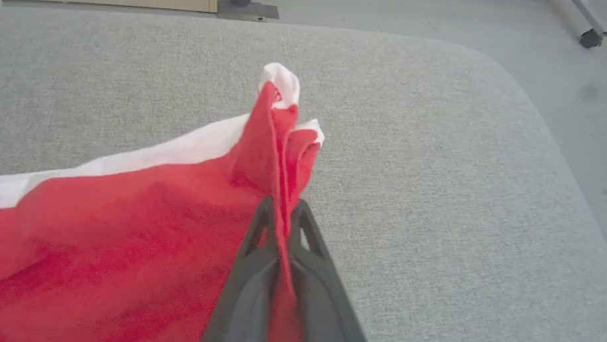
Tell which is farther away: the point at (376, 221) or the garment at (45, 256).
point at (376, 221)
How far does the garment at (45, 256) sit from the point at (504, 29)? Measure in m. Leave out the unit.
1.266
I'd like to know the distance between the point at (464, 114) and the point at (191, 169). Measure in m. Leave out the unit.
0.257
What's nearer the camera in this picture, the point at (4, 30) or the point at (464, 114)?
point at (4, 30)
